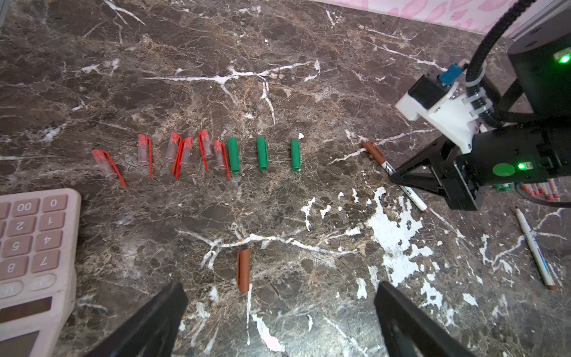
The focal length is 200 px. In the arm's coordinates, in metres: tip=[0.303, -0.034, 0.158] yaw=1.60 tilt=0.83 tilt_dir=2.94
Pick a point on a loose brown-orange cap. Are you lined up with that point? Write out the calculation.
Loose brown-orange cap: pixel (243, 270)
Spot straight below the gripper: (245, 270)
Error right in the picture ~ -0.002 m
Error up in the picture ~ 0.001 m
Picture right, in the arm's axes = (cos(yaw), sin(yaw)) = (cos(1.60), sin(1.60)) = (-0.029, 1.000)
Picture up, in the arm's axes = (-sin(yaw), cos(yaw)) = (-1.000, -0.029)
Move = error right * picture right + error up * picture up = -0.002 * (-0.029, 1.000) + 0.001 * (-1.000, -0.029) = (-0.001, -0.002) m
Target = tip + move = (0.303, -0.034) + (-0.001, -0.002) = (0.302, -0.036) m
Length of the move = sqrt((-0.001)**2 + (-0.002)**2) = 0.002 m
Lined up (within 0.02 m)? 0.002 < 0.02, so yes
